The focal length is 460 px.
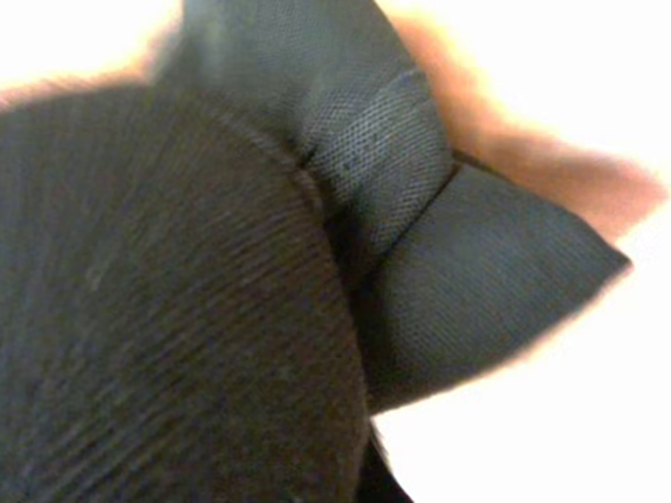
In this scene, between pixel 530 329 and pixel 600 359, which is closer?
pixel 530 329

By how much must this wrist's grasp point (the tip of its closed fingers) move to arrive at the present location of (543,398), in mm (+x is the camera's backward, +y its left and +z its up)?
(-61, -77, -15)

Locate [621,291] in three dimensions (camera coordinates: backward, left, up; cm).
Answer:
(-13.8, -8.2, -1.2)

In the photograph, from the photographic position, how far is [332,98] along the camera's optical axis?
0.270 feet

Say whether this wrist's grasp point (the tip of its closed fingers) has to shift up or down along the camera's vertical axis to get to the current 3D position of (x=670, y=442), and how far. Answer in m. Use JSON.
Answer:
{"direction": "down", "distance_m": 0.020}

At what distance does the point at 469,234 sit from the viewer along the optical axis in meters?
0.086

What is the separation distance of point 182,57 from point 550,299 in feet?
0.286

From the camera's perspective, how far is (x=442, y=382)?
8.8cm

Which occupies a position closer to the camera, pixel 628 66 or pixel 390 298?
pixel 390 298

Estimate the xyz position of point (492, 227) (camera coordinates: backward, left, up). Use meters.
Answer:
(-0.085, -0.028, 0.004)

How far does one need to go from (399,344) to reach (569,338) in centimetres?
8.7

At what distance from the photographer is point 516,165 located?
0.485ft

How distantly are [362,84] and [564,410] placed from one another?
0.128 meters

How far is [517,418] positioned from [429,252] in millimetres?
106

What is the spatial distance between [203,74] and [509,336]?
0.256ft

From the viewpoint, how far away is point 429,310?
3.36 inches

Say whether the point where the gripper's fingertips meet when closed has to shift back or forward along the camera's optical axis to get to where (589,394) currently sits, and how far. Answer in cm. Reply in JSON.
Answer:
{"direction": "forward", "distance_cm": 5.3}

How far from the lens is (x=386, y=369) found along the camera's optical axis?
8.8cm

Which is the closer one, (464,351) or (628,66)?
(464,351)

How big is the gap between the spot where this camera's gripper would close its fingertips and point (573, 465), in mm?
110

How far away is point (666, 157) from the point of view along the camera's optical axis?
0.126m

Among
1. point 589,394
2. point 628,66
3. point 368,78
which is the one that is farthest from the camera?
point 589,394

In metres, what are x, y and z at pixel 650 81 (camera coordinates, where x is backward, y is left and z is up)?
(-0.125, -0.083, 0.045)

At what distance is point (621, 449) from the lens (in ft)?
0.476

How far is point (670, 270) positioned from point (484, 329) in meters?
0.079

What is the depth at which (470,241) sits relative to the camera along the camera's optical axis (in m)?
0.085

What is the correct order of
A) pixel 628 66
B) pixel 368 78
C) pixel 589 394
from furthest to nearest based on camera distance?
1. pixel 589 394
2. pixel 628 66
3. pixel 368 78
